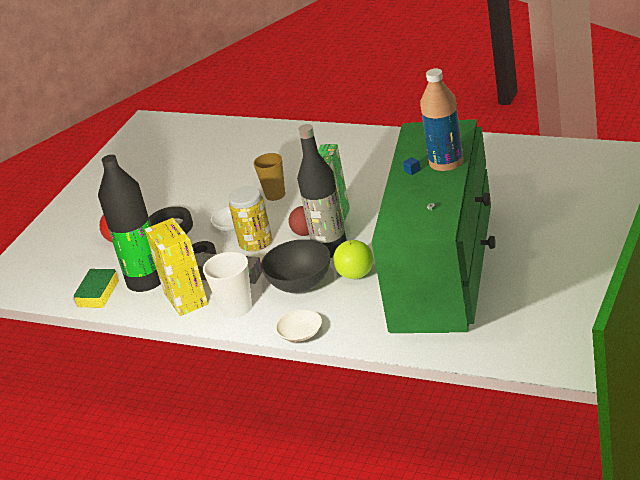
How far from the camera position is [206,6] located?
5789 millimetres

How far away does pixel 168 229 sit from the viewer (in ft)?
8.904

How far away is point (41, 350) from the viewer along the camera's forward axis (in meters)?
4.328

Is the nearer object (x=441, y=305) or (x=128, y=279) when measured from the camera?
(x=441, y=305)

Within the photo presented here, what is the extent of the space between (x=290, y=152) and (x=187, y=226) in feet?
1.194

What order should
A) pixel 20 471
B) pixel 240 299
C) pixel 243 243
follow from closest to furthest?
pixel 240 299, pixel 243 243, pixel 20 471

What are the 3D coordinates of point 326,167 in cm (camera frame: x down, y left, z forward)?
(-14.9, -1.3, 273.3)

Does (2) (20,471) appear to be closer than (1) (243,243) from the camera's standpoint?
No

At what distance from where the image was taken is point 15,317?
288.7 centimetres

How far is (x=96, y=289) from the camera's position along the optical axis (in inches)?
111.15

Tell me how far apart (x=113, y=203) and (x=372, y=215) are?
0.580m

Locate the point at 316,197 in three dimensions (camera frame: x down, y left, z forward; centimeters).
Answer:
(-8.8, 0.7, 274.1)

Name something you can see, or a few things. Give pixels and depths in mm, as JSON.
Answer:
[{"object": "bottle", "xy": [441, 124], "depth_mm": 2564}, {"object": "cup", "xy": [229, 283], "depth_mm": 2649}]

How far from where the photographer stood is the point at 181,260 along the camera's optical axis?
2.686 m

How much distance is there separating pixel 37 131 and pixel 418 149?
3097mm

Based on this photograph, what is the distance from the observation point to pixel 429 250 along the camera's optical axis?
2451 millimetres

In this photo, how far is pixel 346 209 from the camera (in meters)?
2.942

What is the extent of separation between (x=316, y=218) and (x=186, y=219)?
0.375 meters
